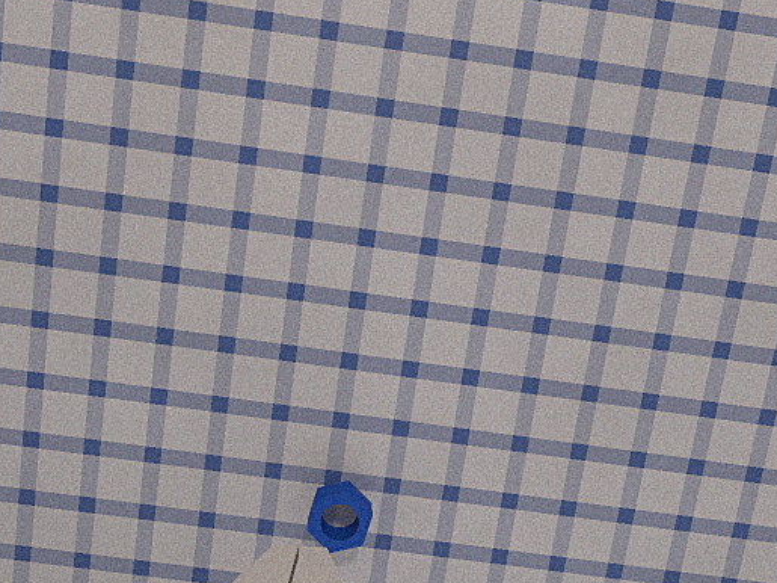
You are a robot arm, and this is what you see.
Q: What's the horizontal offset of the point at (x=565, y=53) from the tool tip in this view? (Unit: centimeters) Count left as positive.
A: -6.5
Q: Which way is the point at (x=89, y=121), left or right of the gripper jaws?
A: left
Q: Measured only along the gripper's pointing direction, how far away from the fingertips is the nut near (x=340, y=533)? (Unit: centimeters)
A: 4.9
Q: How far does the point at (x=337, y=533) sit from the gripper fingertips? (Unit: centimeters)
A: 5.0
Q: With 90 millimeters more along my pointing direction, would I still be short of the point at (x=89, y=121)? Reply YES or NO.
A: NO
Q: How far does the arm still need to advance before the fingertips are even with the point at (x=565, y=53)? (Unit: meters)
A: 0.052
